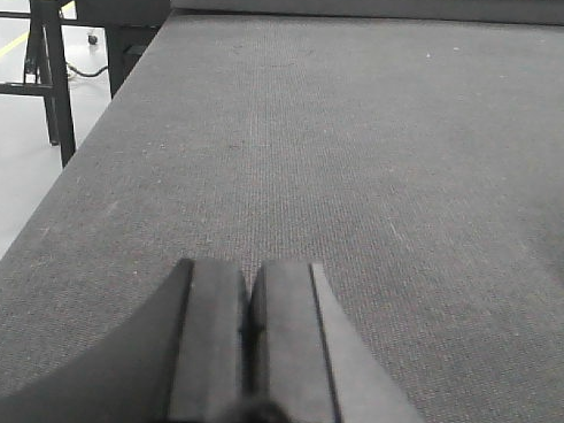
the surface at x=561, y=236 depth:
39.6 centimeters
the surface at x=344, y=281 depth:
33.2 centimeters
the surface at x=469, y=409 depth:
26.1 centimeters
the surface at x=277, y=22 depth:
90.4 centimeters
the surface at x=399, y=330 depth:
30.0 centimeters
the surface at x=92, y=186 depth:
41.4 centimeters
